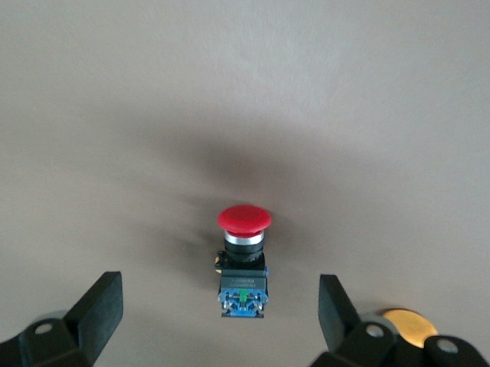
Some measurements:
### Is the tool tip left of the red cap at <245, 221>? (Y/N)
Y

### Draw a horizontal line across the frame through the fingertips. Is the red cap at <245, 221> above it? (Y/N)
Y

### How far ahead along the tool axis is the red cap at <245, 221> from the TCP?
6.8 centimetres

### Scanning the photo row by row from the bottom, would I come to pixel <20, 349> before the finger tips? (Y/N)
Y

